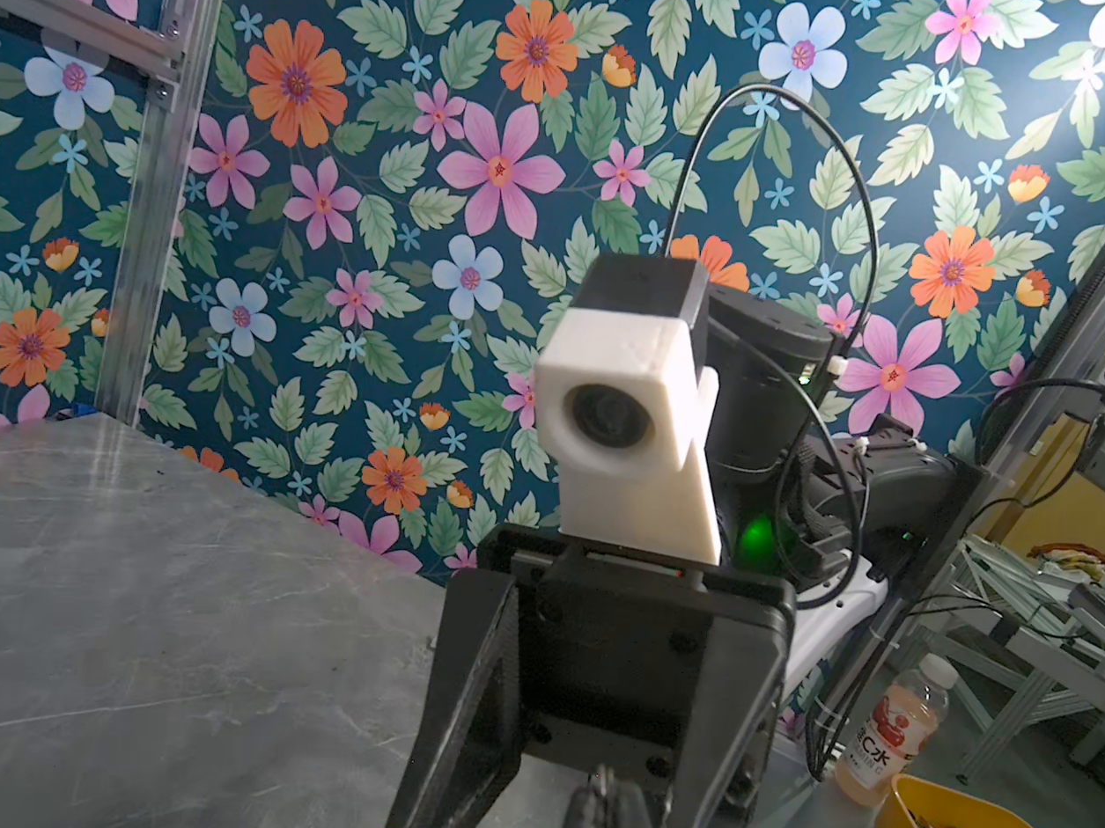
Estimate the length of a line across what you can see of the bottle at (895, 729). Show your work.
Real span ~ 19.9 cm
Edge pixels: (846, 793), (948, 662)
Apparent span = sqrt((948 - 846)**2 + (793 - 662)**2) = 166 px
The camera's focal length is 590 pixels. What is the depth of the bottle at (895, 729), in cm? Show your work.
Distance from the camera = focal length * real span / apparent span = 590 * 19.9 / 166 = 70.7 cm
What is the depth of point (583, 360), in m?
0.130
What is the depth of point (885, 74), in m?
0.604
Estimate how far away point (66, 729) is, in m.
0.413
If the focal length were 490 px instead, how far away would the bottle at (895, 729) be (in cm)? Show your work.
Distance from the camera = focal length * real span / apparent span = 490 * 19.9 / 166 = 58.7 cm
